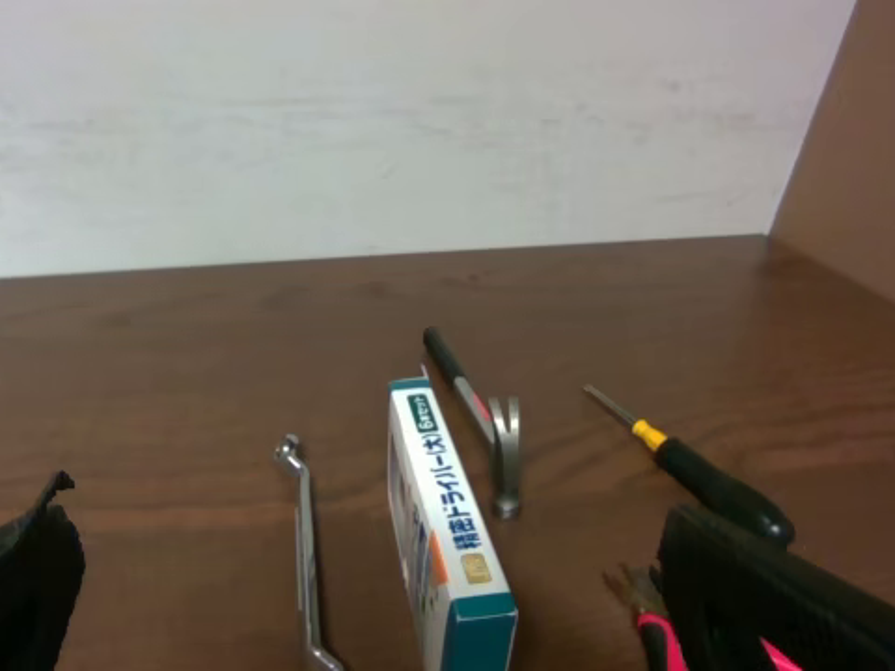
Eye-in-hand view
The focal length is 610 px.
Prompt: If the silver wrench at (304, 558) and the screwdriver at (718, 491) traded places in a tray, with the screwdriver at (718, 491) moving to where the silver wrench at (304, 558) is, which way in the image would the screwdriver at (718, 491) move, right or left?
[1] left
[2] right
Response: 1

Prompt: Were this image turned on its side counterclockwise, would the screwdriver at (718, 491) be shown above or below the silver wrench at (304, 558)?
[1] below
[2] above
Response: 2

